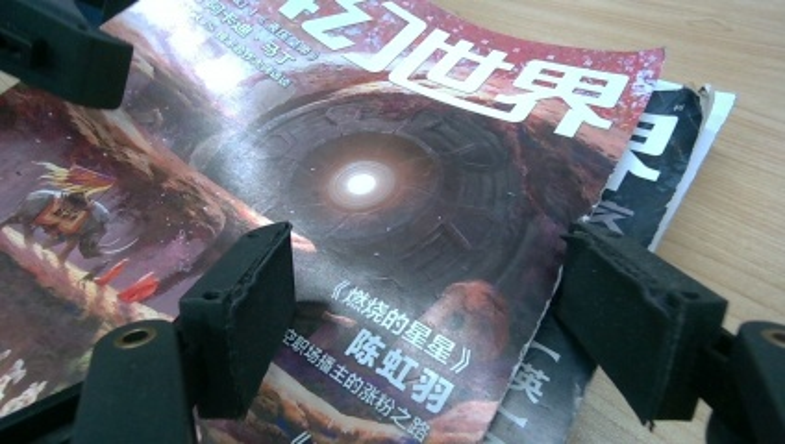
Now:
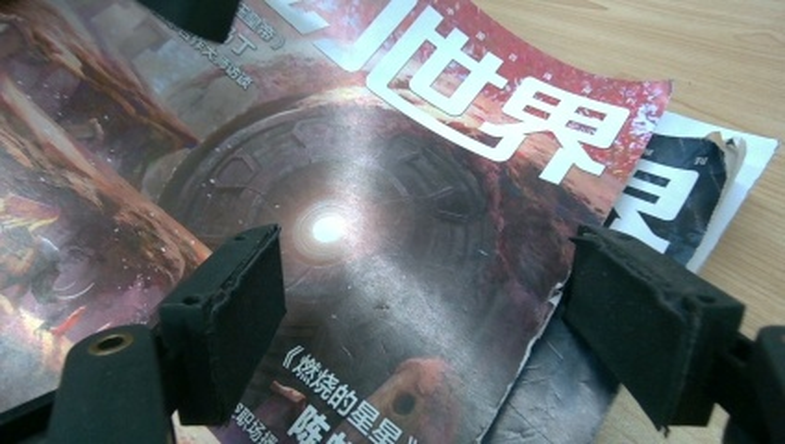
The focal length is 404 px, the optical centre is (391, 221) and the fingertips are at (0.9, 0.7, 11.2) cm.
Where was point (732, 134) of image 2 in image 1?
[701, 84]
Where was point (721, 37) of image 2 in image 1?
[675, 23]
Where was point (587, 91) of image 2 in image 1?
[589, 63]
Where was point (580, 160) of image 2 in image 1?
[589, 118]
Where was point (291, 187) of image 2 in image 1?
[325, 154]
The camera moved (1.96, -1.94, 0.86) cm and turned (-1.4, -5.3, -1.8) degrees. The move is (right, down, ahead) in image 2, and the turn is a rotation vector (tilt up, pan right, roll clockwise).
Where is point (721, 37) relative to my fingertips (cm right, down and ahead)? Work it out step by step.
Same point in image 1: (675, 23)
Lens distortion: small
Without the rotation = (675, 23) rotated by (1.4, 5.3, 1.8) degrees = (746, 5)
Disparity in y = 5 - 37 = -32 px
Pixels from centre = 5 - 221 = -216 px
Depth = (focal length × move down - pixels from centre × move ahead) / disparity = (404 × (-1.94) - (-216) × 0.86) / (-32) = (-783.76 - (-185.76)) / (-32) = -598 / (-32) = 18.7 cm
Right of the camera ≈ 15.4 cm
Down from the camera ≈ -8.6 cm
Offset = (right, down, depth) - fingertips = (15.4, -8.6, 18.7) - (0.9, 0.7, 11.2) = (14.5, -9.3, 7.5) cm
Between the fingers? no
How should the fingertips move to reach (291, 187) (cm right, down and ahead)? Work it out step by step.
Same point in image 1: (325, 154)
Lens distortion: small
Without the rotation = (325, 154) rotated by (1.4, 5.3, 1.8) degrees = (365, 143)
Disparity in x = 365 - 291 = 74 px
Pixels from centre = 365 - 391 = -26 px
Depth = (focal length × move right - pixels from centre × move ahead) / disparity = (404 × 1.96 - (-26) × 0.86) / 74 = (791.84 - (-22.36)) / 74 = 814.2 / 74 = 11.0 cm
Right of the camera = (x - centre x) × depth / focal length = (291 - 391) × 11.0 / 404 = -2.7 cm
Down from the camera = (y - centre y) × depth / focal length = (187 - 221) × 11.0 / 404 = -0.9 cm
Offset = (right, down, depth) - fingertips = (-2.7, -0.9, 11.0) - (0.9, 0.7, 11.2) = (-3.6, -1.6, -0.2) cm
Between the fingers? maybe
